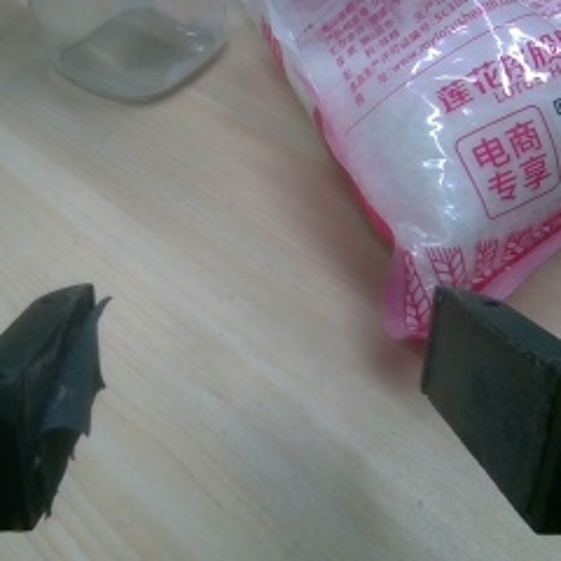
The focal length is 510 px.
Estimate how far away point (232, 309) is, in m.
0.160
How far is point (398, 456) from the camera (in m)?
0.133
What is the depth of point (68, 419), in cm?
7.7
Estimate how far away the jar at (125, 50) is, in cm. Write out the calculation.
True size ≈ 8.2 cm
Opposite edges: (50, 50), (218, 50)
Apparent size = 218 - 50 = 168 px
Distance from the camera = focal length * true size / apparent size = 510 * 8.2 / 168 = 24.9 cm
